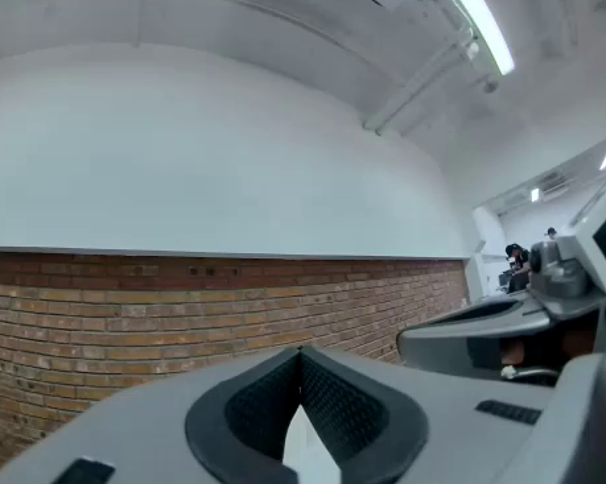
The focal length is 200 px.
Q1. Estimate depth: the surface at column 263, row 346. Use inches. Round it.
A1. 33

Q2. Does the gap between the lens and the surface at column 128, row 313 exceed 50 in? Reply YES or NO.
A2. NO

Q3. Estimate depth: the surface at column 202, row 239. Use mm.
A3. 736

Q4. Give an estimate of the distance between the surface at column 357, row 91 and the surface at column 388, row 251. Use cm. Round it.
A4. 162

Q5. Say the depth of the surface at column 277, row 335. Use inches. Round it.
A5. 35

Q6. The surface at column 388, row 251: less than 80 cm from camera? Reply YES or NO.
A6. NO

